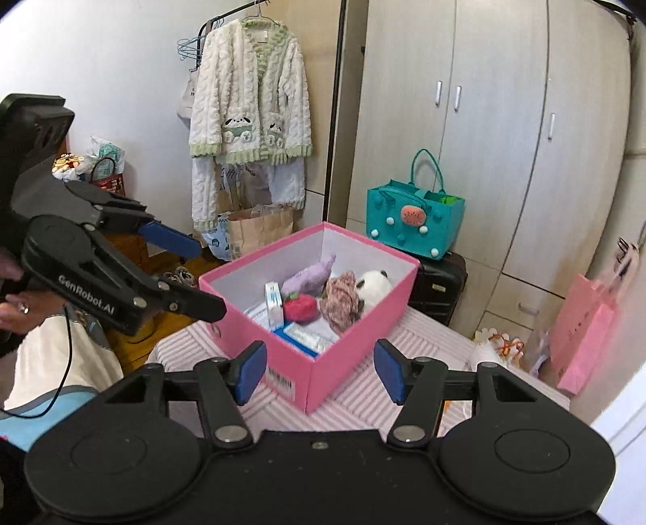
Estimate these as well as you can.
Query: what depth is the surface at (149, 142) at
Use meters. A rough figure will do. Leave out the unit.
Result: 1.35
Query: What is the distance between the camera and the surface at (468, 230) (meters)? A rough figure will do. Leave out the unit.
Result: 1.05
Query: which of the surface at (139, 153) and the surface at (267, 85) does the camera see from farther away
Result: surface at (139, 153)
Query: What distance separates the surface at (483, 433) from the camera (meters)? A rough figure will do. Leave out the unit.
Result: 0.05
Query: Please report the distance between the lens and the surface at (240, 115). Use meters. A rough figure will do. Leave out the unit.
Result: 1.04
Query: Say the depth of the surface at (474, 117). Use meters. A rough figure will do. Leave out the unit.
Result: 0.85
Query: Give me the direct distance from the surface at (468, 230) to the surface at (483, 433). Use meters. A rough figure will do. Leave out the unit.
Result: 1.16
